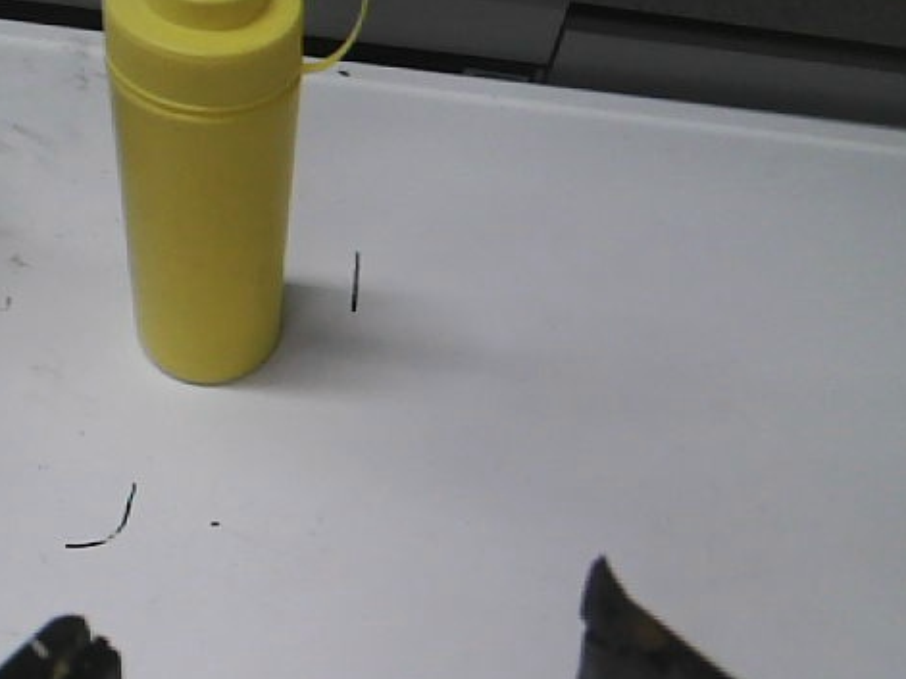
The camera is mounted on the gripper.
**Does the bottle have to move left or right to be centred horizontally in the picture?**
Right.

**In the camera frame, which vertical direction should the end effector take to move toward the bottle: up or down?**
Up.

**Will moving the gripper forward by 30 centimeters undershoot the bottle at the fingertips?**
No.

